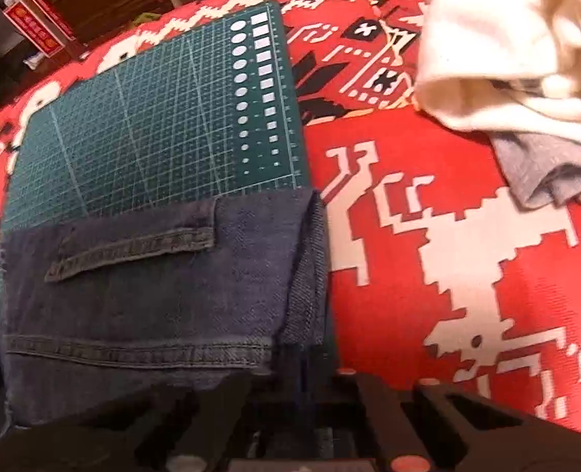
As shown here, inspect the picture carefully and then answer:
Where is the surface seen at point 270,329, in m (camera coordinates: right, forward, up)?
(-0.009, 0.159, -0.039)

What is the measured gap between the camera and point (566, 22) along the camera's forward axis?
4.61 inches

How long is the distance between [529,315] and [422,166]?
96 millimetres

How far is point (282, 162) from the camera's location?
221 millimetres

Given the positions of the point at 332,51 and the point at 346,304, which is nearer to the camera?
the point at 346,304

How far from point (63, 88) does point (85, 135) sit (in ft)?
0.383

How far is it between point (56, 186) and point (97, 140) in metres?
0.053

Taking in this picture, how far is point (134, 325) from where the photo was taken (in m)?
0.172

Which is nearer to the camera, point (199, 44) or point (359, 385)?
point (359, 385)

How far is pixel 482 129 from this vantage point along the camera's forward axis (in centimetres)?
17.9

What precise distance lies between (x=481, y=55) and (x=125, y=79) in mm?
296

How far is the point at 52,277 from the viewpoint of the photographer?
0.200m

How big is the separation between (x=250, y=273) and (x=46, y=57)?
6.753 ft

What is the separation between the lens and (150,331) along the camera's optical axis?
0.169m

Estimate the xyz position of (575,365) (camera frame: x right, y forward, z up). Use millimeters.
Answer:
(136, 137, -59)

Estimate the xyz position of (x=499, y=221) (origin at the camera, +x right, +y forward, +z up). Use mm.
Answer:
(106, 174, 9)

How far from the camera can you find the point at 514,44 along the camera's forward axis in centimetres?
13.8

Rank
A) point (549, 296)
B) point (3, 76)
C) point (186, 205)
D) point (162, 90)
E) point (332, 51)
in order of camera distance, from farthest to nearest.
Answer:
point (3, 76)
point (162, 90)
point (332, 51)
point (186, 205)
point (549, 296)

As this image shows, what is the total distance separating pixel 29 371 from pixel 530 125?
31.4 centimetres

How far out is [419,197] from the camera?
19.1 cm

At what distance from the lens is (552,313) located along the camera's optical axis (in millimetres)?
150

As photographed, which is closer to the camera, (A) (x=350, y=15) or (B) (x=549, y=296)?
(B) (x=549, y=296)

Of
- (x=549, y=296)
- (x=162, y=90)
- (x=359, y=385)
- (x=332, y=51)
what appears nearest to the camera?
(x=359, y=385)
